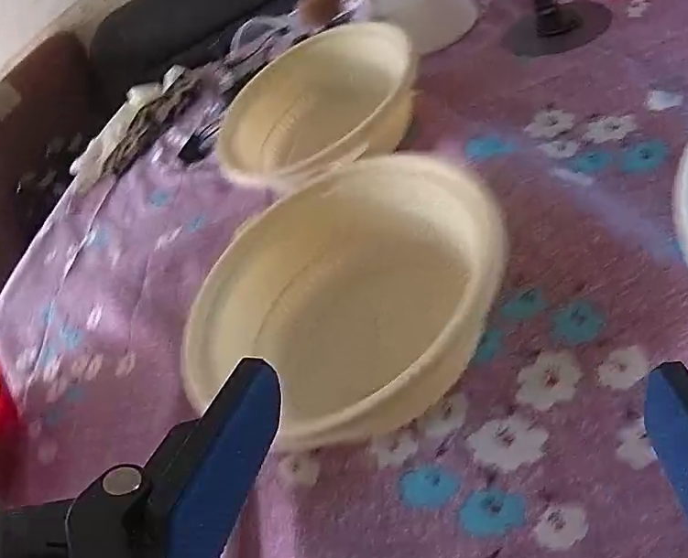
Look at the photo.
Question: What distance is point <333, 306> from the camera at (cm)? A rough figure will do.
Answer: 28 cm

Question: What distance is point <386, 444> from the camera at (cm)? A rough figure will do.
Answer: 22 cm

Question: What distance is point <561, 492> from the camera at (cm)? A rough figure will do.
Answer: 17 cm

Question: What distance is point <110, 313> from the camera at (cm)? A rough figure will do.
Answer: 41 cm

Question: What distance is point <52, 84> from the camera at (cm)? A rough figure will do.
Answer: 164 cm

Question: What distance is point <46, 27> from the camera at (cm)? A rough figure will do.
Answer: 179 cm

